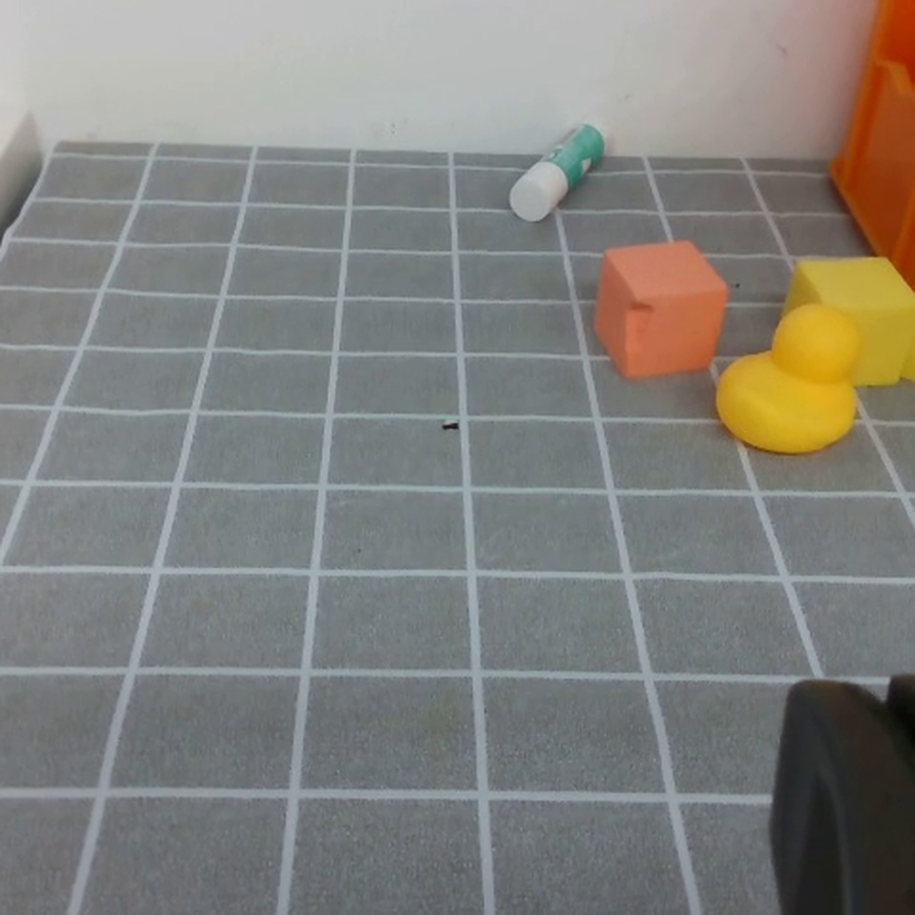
The picture puts the yellow duck at a depth of forty centimetres.
The yellow duck has a width of four centimetres.
